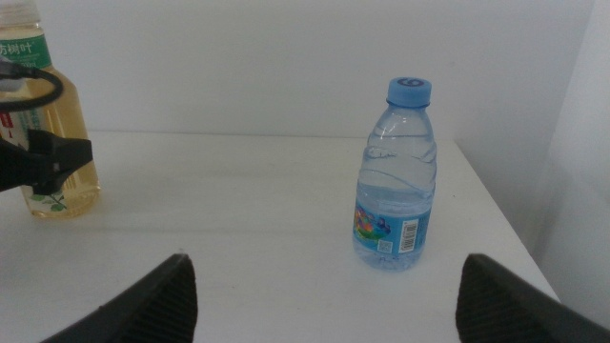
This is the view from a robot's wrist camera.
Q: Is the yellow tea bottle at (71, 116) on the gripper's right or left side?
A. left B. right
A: A.
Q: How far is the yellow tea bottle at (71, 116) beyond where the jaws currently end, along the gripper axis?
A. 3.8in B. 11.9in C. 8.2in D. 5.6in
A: B.
